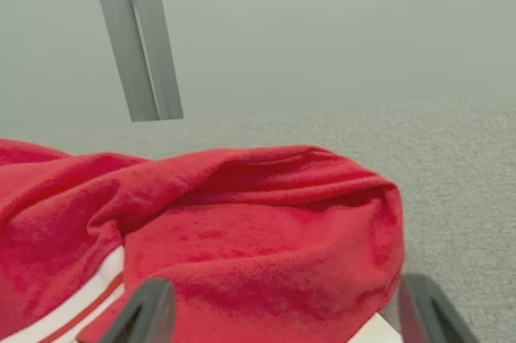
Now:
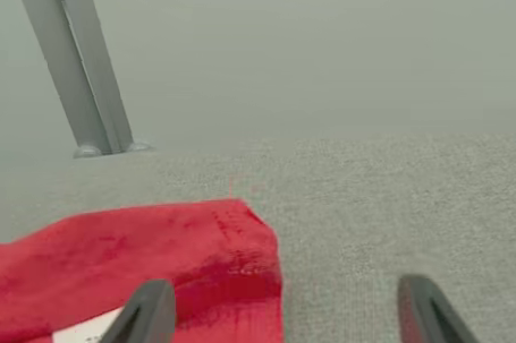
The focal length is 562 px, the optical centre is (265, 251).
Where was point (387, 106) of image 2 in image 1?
[415, 99]
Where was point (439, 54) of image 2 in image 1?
[465, 54]
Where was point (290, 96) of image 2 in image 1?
[329, 86]
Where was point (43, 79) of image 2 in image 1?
[107, 60]
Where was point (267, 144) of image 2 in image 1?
[327, 110]
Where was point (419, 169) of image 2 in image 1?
[458, 129]
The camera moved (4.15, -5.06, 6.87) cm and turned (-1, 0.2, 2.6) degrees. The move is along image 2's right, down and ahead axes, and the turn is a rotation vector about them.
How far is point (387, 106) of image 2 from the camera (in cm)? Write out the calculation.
Match in image 1: (415, 99)
Lens distortion: small
Without the rotation = (415, 99) rotated by (1, -0.2, -2.6) degrees = (406, 82)
Shift in y = 82 - 106 = -24 px
Pixels from centre = 82 - 251 = -169 px
Depth = (focal length × move down - pixels from centre × move ahead) / shift = (562 × (-5.06) - (-169) × 6.87) / (-24) = (-2843.72 - (-1161.03)) / (-24) = -1682.69 / (-24) = 70.1 cm
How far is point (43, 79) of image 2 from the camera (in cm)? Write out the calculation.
Match in image 1: (107, 60)
Lens distortion: small
Without the rotation = (107, 60) rotated by (1, -0.2, -2.6) degrees = (95, 56)
Shift in x = 95 - 43 = 52 px
Pixels from centre = 95 - 265 = -170 px
Depth = (focal length × move right - pixels from centre × move ahead) / shift = (562 × 4.15 - (-170) × 6.87) / 52 = (2332.3 - (-1167.9)) / 52 = 3500.2 / 52 = 67.3 cm
